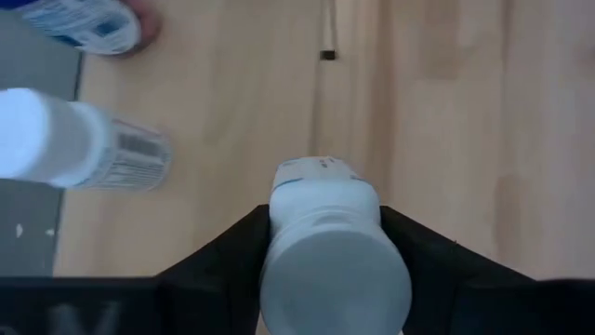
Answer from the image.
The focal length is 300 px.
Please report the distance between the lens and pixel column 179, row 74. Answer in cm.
23.1 centimetres
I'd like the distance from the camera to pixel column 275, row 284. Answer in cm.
7.0 centimetres
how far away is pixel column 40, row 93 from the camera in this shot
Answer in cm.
14.2 centimetres
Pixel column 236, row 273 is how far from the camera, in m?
0.064 metres
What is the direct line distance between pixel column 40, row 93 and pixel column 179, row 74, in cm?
10.2 centimetres
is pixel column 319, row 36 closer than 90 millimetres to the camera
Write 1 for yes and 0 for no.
0
